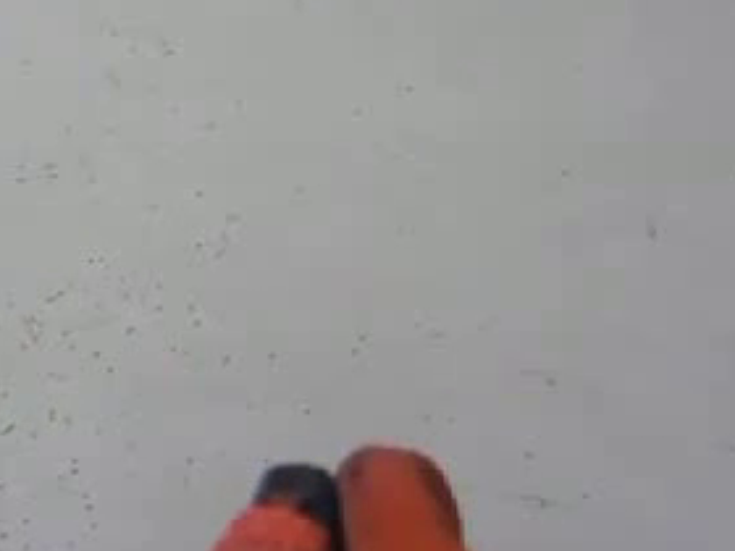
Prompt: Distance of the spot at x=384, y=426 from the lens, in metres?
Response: 0.401 m

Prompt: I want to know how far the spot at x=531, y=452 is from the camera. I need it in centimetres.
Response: 39.1 cm

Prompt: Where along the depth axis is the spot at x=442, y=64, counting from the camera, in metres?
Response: 0.487 m

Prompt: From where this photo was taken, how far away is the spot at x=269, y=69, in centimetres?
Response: 49.4 cm

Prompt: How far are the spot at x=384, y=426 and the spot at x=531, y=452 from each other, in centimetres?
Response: 4.5 cm

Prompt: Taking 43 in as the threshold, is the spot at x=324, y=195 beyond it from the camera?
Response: no

